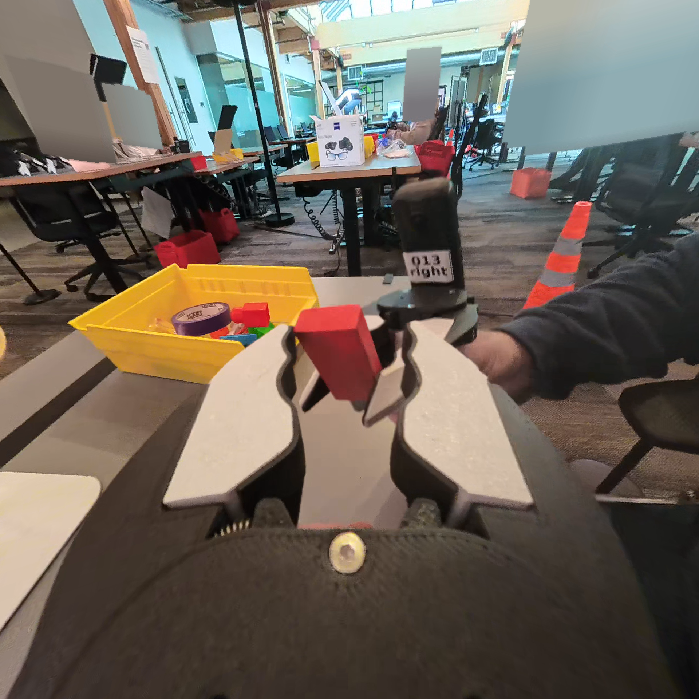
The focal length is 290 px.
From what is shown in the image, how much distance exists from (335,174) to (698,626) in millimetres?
1717

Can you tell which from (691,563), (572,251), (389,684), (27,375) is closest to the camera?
(389,684)

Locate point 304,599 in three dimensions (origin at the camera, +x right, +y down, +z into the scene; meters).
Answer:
(-0.007, 0.037, 0.044)

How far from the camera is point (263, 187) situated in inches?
185.02

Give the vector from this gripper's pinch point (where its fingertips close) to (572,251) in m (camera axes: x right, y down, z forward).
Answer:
(0.804, -0.342, 0.916)

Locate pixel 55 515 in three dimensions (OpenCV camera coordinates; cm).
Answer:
(-29.8, 16.8, 29.7)

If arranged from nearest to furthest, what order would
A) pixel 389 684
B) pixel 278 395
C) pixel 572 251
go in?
1. pixel 389 684
2. pixel 278 395
3. pixel 572 251

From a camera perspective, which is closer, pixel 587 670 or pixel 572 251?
pixel 587 670

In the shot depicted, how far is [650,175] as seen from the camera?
1.717 metres

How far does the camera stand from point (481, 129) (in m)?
4.971

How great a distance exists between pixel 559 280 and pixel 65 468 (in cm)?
142.8

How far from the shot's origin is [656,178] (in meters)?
1.682

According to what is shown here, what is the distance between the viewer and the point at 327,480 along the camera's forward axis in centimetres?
30.8

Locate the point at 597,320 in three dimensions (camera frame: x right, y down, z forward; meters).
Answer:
(0.234, -0.028, 0.276)

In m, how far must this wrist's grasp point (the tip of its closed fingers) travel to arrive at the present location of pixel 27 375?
0.648

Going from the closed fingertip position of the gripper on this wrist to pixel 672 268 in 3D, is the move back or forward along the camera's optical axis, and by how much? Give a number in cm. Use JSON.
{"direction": "forward", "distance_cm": 13.7}

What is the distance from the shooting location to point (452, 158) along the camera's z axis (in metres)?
2.074

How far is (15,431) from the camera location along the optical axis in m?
0.396

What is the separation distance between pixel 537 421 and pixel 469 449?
52.26 inches

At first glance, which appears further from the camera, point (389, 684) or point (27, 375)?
point (27, 375)

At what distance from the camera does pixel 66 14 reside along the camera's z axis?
4306mm

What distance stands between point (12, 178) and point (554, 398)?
284.9cm

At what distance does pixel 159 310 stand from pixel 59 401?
19.8cm

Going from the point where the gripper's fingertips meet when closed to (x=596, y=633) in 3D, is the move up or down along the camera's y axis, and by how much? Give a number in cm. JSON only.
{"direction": "down", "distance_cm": 5.3}

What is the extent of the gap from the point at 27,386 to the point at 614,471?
1.361m

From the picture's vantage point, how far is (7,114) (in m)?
4.486

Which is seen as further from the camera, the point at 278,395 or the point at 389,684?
the point at 278,395
